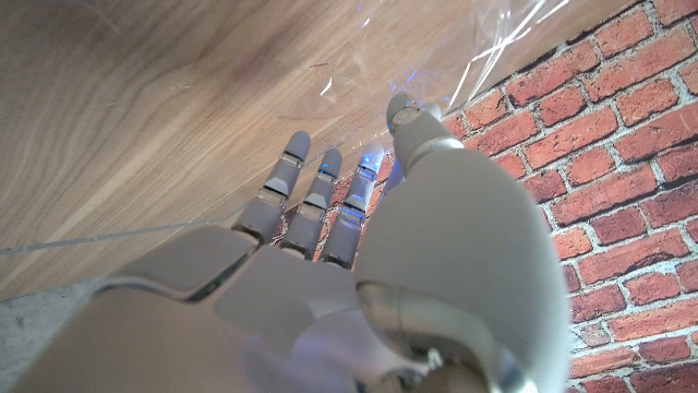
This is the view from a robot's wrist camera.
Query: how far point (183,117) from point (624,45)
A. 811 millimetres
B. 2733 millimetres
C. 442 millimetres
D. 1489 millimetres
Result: A. 811 millimetres
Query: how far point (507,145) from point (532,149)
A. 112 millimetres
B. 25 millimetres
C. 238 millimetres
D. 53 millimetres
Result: D. 53 millimetres
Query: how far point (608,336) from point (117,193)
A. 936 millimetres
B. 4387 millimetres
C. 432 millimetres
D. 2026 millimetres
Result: A. 936 millimetres
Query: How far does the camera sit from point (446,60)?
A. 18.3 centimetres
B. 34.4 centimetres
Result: B. 34.4 centimetres
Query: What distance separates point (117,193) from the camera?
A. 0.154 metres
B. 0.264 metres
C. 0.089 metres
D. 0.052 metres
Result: B. 0.264 metres
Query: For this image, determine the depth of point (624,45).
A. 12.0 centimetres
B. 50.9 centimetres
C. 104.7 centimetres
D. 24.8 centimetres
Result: B. 50.9 centimetres
